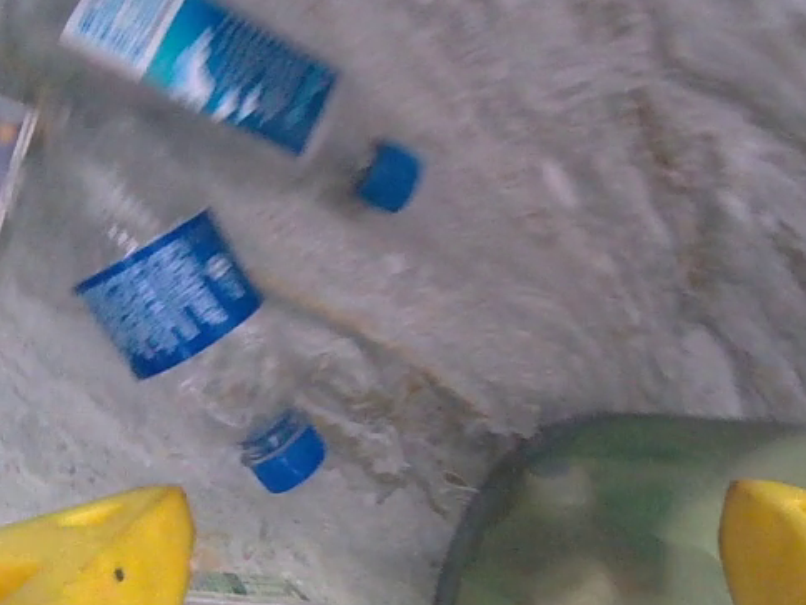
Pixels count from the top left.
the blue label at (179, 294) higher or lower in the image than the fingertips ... higher
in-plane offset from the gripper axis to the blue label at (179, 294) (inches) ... left 3.8, down 1.3
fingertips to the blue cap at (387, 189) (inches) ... 8.1
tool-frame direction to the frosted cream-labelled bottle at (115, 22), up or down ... up
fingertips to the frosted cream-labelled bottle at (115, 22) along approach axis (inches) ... 6.8
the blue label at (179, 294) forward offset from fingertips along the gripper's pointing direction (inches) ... 5.2
